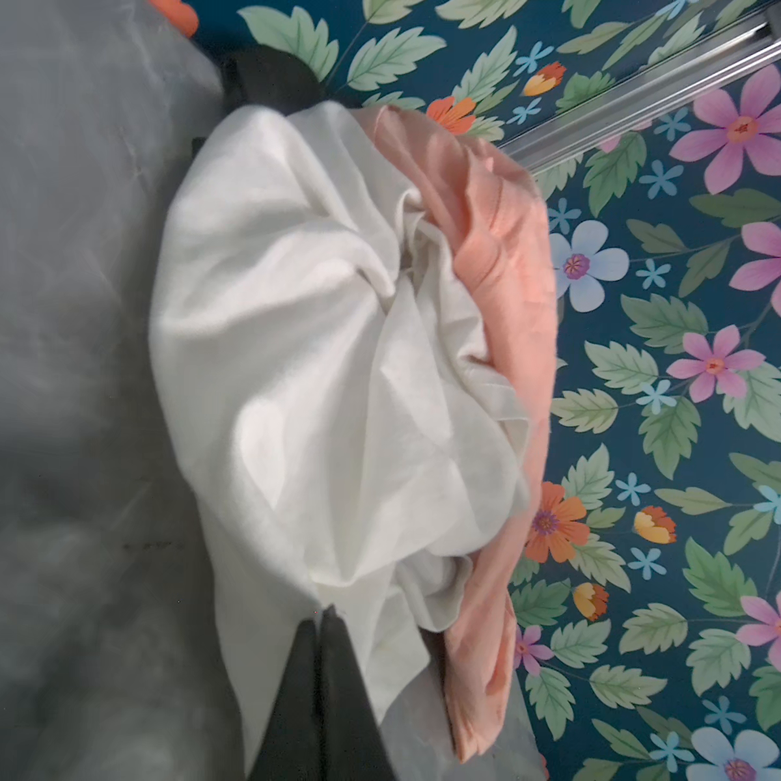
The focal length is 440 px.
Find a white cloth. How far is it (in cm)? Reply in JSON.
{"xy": [382, 421], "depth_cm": 15.5}
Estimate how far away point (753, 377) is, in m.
0.412
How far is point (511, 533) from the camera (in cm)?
23.1
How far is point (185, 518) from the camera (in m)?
0.129
